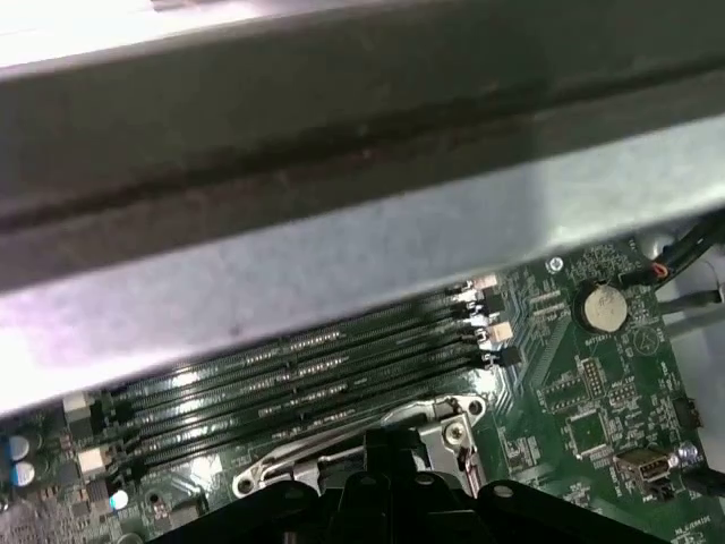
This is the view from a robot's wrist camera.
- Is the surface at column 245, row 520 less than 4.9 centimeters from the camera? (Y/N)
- N
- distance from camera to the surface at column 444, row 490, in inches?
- 4.3 inches
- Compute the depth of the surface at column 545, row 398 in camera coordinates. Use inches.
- 7.4 inches
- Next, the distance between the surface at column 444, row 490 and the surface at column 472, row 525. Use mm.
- 19 millimeters
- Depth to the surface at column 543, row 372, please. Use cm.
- 18.8 centimeters
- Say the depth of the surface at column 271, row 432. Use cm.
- 16.9 centimeters
